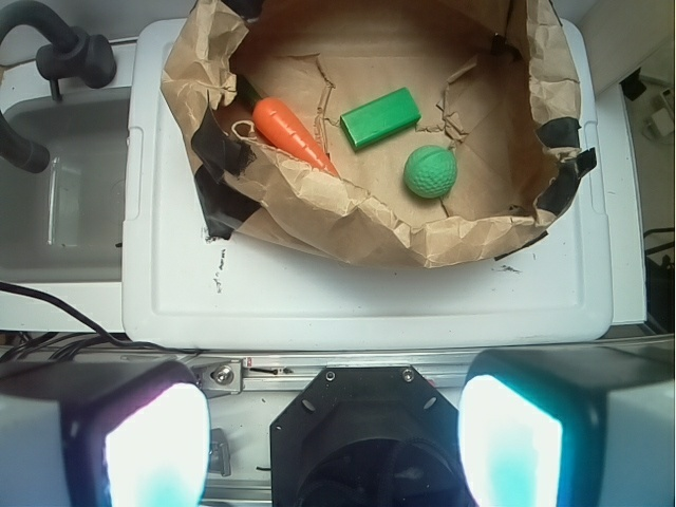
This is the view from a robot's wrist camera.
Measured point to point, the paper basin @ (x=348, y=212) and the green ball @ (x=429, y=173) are 11 cm apart.
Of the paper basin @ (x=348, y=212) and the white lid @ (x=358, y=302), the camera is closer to the paper basin.
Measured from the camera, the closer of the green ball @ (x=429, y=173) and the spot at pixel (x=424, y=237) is the spot at pixel (x=424, y=237).
